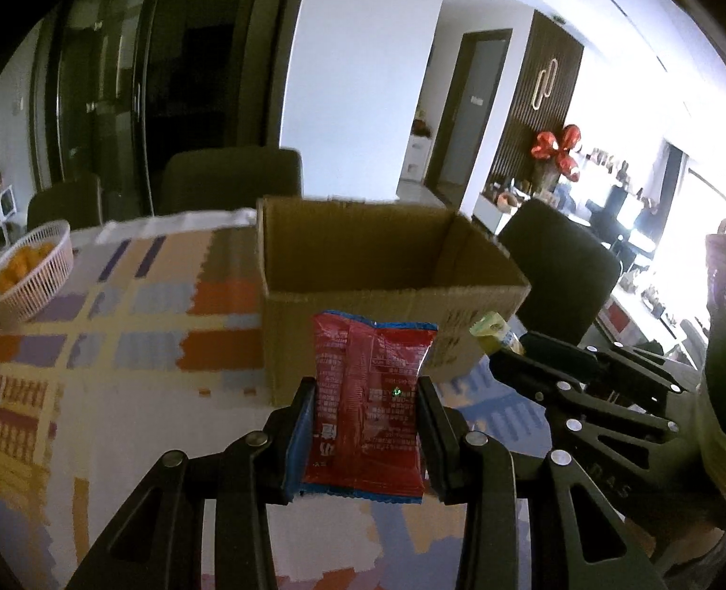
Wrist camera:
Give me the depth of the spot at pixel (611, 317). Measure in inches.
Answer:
Around 54.5 in.
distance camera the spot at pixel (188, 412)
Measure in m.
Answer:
Around 0.236 m.
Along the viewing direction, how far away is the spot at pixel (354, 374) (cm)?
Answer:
Around 11.0 cm.
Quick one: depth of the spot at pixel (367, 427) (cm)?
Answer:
Around 10.0 cm.
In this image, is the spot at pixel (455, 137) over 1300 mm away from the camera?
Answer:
Yep.
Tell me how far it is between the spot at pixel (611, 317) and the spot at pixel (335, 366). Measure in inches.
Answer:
Around 81.9 in.
